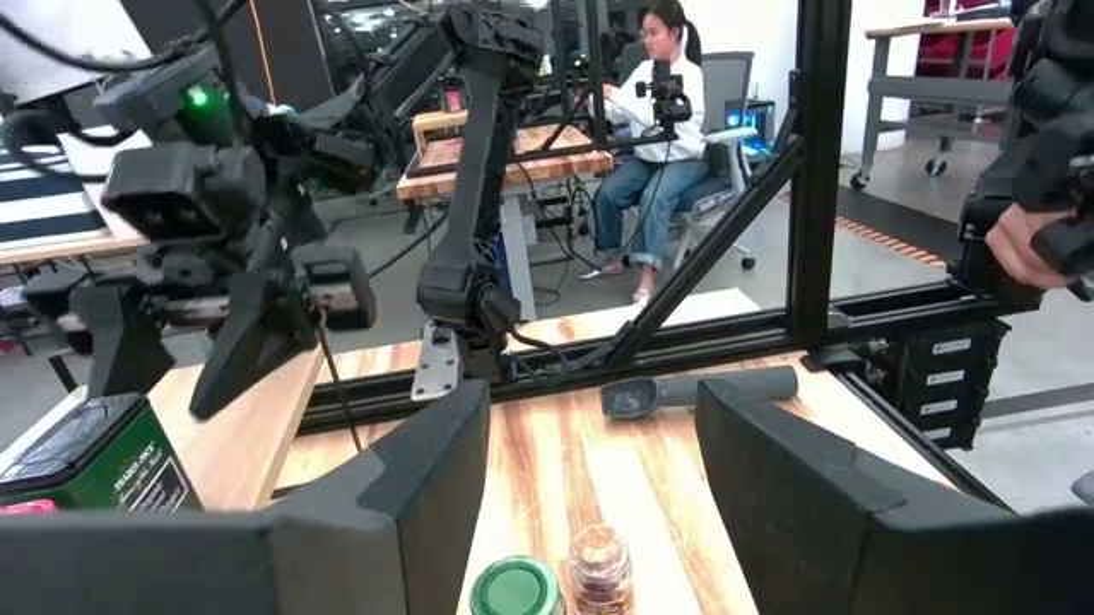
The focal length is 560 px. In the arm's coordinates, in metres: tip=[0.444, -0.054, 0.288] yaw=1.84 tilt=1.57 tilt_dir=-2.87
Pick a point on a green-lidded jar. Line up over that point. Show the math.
Green-lidded jar: pixel (518, 590)
Going straight down, the gripper lands: below the image
Offset right in the image ≈ -0.051 m
Offset up in the image ≈ 0.115 m
Image right, in the arm's axes = (cos(yaw), sin(yaw)) = (cos(1.84), sin(1.84)) = (-0.266, 0.964)
Image up, in the arm's axes = (-sin(yaw), cos(yaw)) = (-0.964, -0.266)
Move = offset right * image right + offset up * image up = -0.051 * (-0.266, 0.964) + 0.115 * (-0.964, -0.266) = (-0.097, -0.080) m
New position = tip + move = (0.444, -0.054) + (-0.097, -0.080) = (0.347, -0.134) m
Length of the move = sqrt((-0.097)^2 + (-0.080)^2) = 0.126 m
Lined up before moving (within 0.02 m)? 0.126 >= 0.02, so no
